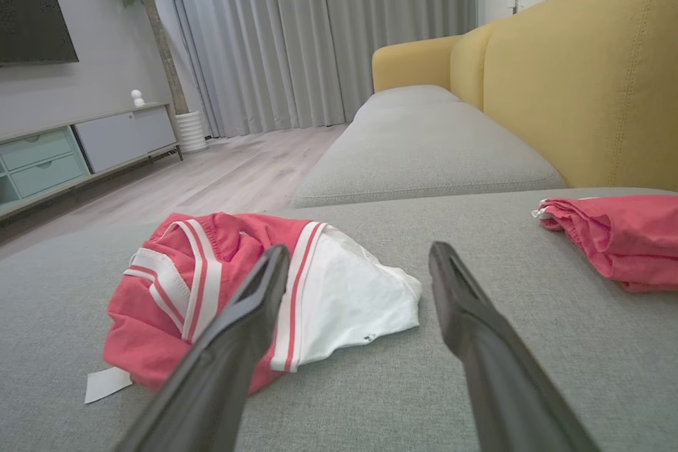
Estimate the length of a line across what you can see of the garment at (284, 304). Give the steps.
Actual span ≈ 22.2 cm
Edges: (111, 299), (417, 308)
Apparent span = √((417 - 111)² + (308 - 299)²) = 306 px
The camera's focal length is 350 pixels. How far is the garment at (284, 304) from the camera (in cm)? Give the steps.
Depth = focal length × actual span / apparent span = 350 × 22.2 / 306 = 25.4 cm
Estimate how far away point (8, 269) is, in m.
0.47
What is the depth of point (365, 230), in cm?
40.2
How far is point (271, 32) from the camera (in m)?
3.46
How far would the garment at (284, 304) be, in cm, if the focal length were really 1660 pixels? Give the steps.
Depth = focal length × actual span / apparent span = 1660 × 22.2 / 306 = 120.4 cm
